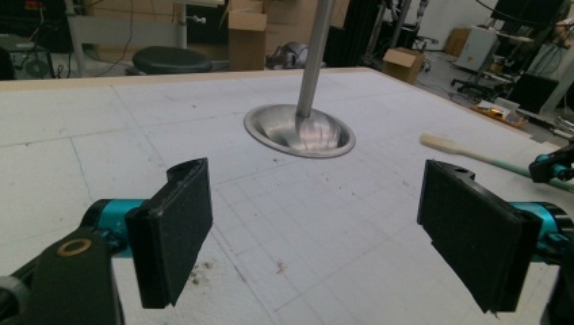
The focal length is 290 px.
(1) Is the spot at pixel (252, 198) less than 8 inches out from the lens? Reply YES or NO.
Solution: NO
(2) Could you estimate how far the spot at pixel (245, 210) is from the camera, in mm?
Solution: 248
